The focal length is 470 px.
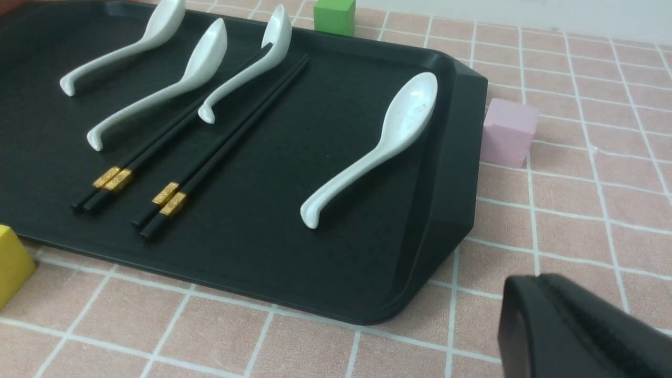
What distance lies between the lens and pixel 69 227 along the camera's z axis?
30.4cm

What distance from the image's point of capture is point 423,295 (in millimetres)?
282

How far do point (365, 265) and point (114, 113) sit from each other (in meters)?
0.250

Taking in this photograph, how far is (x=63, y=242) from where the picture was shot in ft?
0.935

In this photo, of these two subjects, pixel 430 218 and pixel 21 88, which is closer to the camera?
pixel 430 218

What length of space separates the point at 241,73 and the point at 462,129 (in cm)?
19.3

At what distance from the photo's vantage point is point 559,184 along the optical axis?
0.359 metres

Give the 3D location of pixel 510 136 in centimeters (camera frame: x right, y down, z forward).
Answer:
(12.8, -4.2, 35.2)

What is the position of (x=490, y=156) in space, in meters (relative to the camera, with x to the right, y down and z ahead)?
(0.119, -0.028, 0.368)

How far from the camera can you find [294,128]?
0.389 m

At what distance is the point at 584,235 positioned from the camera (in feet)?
1.057

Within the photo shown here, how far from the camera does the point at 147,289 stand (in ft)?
0.911

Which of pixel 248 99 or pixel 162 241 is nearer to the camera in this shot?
pixel 162 241

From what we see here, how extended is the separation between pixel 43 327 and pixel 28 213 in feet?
0.297

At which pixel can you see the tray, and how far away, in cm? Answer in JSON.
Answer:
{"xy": [430, 220], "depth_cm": 28.3}

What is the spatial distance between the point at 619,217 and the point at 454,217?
139 millimetres

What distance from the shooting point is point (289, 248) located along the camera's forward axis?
301mm
